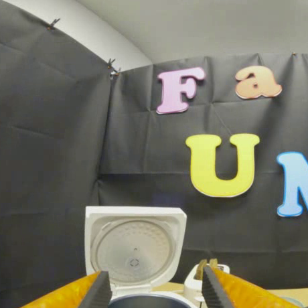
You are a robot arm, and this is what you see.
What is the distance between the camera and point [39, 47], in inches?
Estimated at 36.5in.
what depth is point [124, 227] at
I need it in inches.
I'd say 18.7in.
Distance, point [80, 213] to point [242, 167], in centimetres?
About 87.3cm apart.
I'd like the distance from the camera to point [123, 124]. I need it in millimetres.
Maybe 1315mm.
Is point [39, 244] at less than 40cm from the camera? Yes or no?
No
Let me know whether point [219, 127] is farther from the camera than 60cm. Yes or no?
Yes
